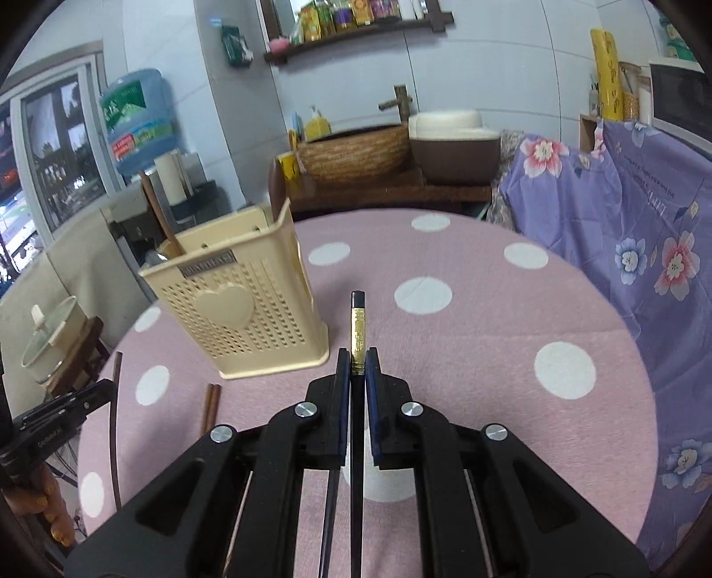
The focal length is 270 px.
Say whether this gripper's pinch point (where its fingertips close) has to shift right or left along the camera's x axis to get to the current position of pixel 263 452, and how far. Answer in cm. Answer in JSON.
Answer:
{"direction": "left", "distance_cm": 2.6}

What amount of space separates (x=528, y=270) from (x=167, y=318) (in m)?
0.582

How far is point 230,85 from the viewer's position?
70.7 centimetres

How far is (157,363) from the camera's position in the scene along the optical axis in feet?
1.032

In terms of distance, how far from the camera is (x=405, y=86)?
77.9 centimetres

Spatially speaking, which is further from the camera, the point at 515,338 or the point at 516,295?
the point at 516,295

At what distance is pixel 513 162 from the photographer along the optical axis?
56.9 centimetres

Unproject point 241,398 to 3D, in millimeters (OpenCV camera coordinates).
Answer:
(-121, 116, 252)

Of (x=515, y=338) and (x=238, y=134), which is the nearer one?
(x=515, y=338)

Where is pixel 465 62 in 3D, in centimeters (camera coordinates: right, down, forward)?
(40.3, -83.6, 70.2)

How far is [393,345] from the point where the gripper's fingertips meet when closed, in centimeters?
15.3

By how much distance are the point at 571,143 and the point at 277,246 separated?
121.6cm

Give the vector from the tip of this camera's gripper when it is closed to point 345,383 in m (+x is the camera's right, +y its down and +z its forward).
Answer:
(-0.005, -0.002, -0.036)

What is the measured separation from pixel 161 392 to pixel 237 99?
977 millimetres

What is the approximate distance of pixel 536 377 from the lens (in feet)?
0.666

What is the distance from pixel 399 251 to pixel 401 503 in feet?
1.124

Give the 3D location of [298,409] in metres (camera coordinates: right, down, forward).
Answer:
(-0.018, 0.038, 0.078)

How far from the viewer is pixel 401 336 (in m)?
0.282

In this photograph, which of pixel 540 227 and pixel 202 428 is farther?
pixel 540 227

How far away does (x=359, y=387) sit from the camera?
0.377 feet

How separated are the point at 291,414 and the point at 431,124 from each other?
633 mm

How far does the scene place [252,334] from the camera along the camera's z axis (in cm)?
24.1

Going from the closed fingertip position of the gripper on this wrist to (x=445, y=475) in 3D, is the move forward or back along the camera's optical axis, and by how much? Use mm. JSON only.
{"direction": "back", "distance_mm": 77}

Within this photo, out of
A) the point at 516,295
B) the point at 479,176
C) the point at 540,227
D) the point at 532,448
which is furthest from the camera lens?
the point at 479,176

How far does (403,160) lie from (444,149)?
217 millimetres

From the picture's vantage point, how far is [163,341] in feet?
1.156

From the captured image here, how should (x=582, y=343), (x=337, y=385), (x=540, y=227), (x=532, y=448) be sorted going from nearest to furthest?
(x=337, y=385), (x=532, y=448), (x=582, y=343), (x=540, y=227)
